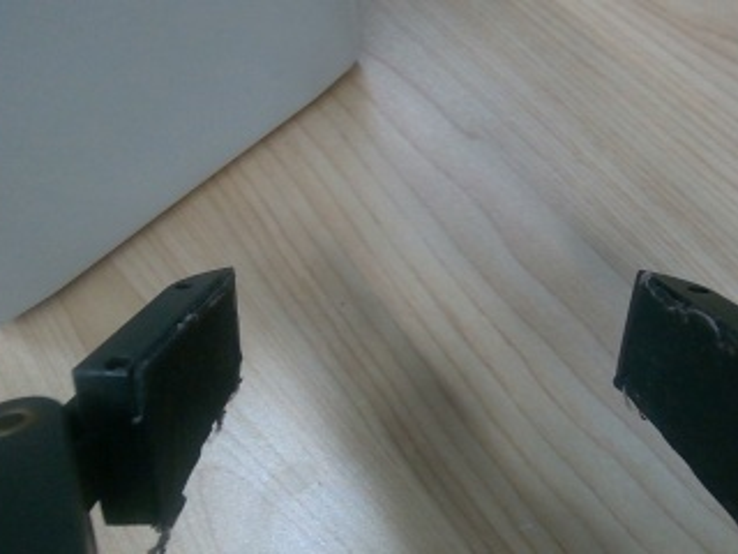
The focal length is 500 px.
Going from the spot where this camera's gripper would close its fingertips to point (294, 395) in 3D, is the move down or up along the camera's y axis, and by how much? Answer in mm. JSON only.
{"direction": "down", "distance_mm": 29}

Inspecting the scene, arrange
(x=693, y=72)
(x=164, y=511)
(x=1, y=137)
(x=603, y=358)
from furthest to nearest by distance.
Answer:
(x=693, y=72) → (x=603, y=358) → (x=1, y=137) → (x=164, y=511)

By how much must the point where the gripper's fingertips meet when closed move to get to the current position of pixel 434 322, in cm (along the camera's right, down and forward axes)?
(0.9, 0.7, 3.9)

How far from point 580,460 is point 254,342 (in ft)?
0.33

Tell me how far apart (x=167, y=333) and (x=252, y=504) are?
90 millimetres

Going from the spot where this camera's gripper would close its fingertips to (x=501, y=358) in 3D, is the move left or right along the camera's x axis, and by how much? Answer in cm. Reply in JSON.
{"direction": "right", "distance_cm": 2.8}

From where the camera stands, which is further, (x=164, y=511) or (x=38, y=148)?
(x=38, y=148)

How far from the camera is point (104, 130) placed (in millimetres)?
123

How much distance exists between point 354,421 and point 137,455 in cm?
8.6

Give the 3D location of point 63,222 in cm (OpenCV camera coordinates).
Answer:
(-8.4, -1.5, 13.9)

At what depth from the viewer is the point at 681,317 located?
8.0 cm

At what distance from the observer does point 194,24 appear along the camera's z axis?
0.12m

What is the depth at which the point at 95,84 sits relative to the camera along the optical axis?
0.11m

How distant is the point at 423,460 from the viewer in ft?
0.46

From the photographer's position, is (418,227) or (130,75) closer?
(130,75)

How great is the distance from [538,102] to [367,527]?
14.3cm

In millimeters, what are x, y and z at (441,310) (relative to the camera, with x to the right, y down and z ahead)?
(22, 10, 152)

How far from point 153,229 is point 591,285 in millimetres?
142

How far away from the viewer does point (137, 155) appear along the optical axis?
137 mm

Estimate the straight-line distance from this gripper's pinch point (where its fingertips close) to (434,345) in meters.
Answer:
0.04

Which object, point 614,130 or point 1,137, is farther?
point 614,130

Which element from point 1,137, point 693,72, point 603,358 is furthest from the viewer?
point 693,72

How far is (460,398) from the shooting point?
14.5 cm

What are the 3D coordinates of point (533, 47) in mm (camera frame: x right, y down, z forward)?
(58, -80, 173)

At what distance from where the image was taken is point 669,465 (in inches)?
5.29

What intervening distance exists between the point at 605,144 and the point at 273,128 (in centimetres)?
10.9

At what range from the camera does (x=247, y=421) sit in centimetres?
15.0
